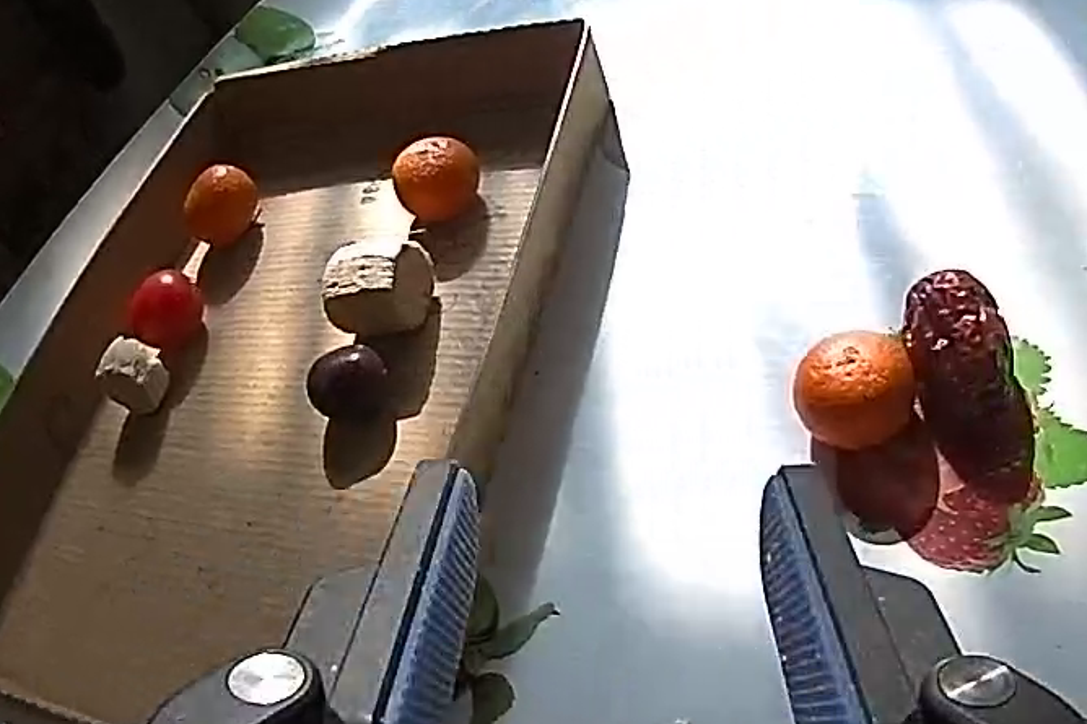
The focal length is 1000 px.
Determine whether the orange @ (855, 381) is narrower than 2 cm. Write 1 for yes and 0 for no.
0
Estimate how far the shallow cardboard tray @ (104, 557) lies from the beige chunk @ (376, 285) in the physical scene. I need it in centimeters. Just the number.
14.3
